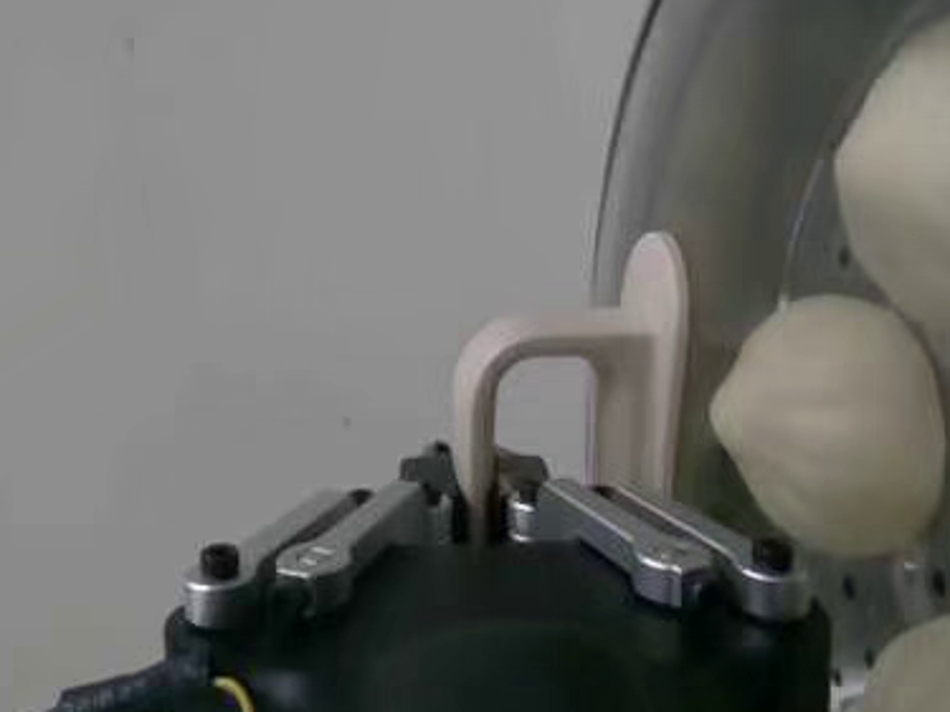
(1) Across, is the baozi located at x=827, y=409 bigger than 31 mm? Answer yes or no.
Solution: yes
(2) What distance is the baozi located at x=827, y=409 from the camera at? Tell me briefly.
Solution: Relative to the camera, the baozi located at x=827, y=409 sits at a depth of 22.9 cm.
